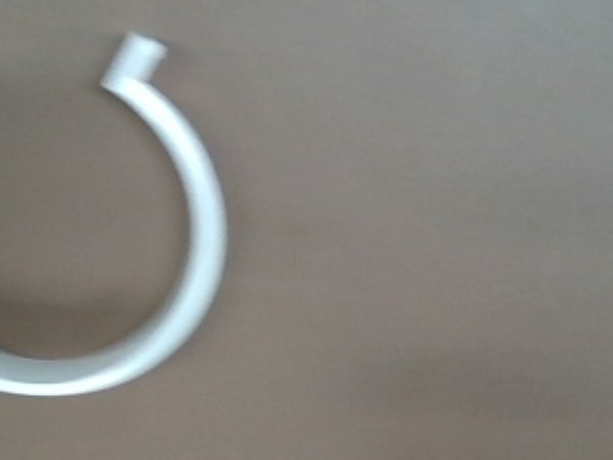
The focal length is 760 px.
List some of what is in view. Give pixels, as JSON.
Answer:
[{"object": "ring", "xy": [204, 243]}]

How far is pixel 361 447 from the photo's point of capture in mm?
414

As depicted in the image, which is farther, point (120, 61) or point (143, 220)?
point (143, 220)

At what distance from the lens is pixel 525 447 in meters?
0.434

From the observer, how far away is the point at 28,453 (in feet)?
1.237

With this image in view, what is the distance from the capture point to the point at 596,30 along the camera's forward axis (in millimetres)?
377

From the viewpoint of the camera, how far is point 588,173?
0.396 m

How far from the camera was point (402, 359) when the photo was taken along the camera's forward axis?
1.325 feet

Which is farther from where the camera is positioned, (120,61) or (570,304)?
(570,304)

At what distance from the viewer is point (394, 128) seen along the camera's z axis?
1.215ft

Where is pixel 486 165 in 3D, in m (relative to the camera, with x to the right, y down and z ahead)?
(0.086, -0.030, 0.384)

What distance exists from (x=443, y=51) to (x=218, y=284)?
150 mm

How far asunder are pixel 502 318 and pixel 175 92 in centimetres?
20.4

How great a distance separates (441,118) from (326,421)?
16.6cm

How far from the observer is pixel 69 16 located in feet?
1.080

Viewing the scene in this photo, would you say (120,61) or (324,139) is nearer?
(120,61)

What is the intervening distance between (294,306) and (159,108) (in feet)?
0.393

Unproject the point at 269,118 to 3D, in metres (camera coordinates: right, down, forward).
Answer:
(-0.018, -0.051, 0.357)
